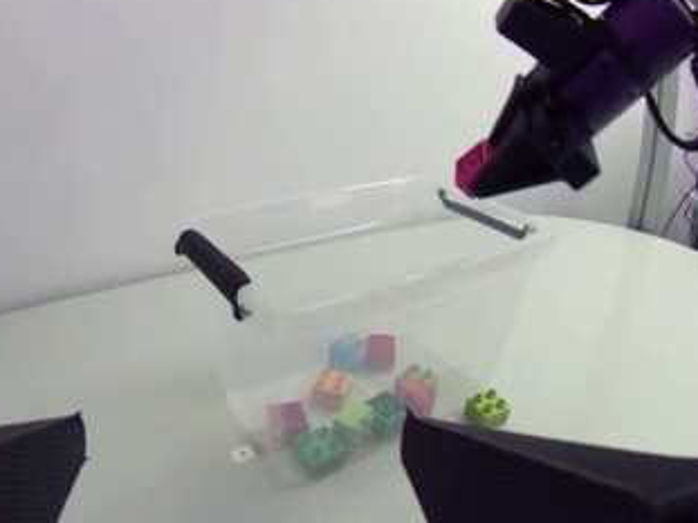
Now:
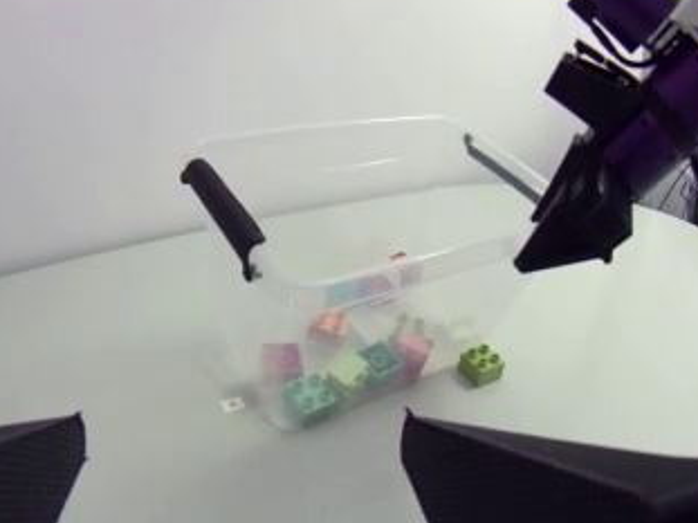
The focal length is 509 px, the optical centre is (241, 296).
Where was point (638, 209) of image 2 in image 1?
[640, 232]
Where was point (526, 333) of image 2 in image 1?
[528, 373]
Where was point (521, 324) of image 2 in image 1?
[522, 361]
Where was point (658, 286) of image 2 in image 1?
[660, 318]
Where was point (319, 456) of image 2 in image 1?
[326, 504]
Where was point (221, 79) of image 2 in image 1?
[225, 115]
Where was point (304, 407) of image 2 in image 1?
[313, 457]
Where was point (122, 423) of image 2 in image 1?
[130, 468]
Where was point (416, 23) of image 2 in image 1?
[420, 55]
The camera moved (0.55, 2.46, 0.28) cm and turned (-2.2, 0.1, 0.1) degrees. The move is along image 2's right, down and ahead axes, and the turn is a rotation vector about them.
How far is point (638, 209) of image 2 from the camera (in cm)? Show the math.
Same point in image 1: (640, 232)
Lens distortion: too large to triangulate
Depth: about 79.6 cm
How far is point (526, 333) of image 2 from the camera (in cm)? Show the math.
Same point in image 1: (528, 373)
Lens distortion: too large to triangulate
Depth: about 48.3 cm
